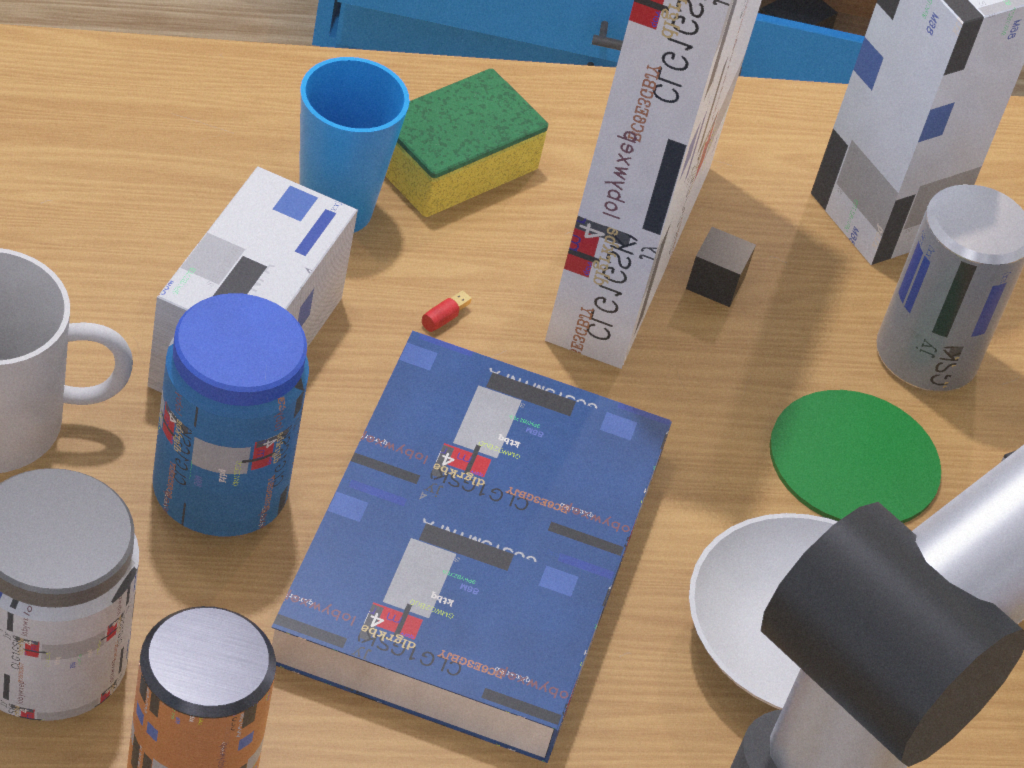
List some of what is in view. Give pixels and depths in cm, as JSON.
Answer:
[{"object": "sponge", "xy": [465, 142], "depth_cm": 173.4}, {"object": "can", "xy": [953, 288], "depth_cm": 164.6}]

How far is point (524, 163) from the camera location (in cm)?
177.1

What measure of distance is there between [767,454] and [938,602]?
23.18 inches

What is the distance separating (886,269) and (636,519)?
0.990 feet

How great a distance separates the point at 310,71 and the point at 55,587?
42.9 cm

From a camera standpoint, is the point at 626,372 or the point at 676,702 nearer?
the point at 676,702

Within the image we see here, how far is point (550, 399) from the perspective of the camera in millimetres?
1615

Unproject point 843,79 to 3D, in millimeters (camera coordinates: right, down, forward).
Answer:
(360, -331, 3020)

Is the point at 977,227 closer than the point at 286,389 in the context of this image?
No

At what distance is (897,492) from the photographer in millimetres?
1651

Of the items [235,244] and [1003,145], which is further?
[1003,145]

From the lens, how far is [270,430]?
148.4 centimetres

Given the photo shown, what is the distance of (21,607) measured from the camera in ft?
4.520

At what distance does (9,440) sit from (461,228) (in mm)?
347

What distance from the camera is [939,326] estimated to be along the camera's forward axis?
1670 mm

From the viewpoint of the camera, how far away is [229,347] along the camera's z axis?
1.473m

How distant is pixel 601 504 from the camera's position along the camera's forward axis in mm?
1569

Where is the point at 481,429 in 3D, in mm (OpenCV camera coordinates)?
(-17, 26, 1591)
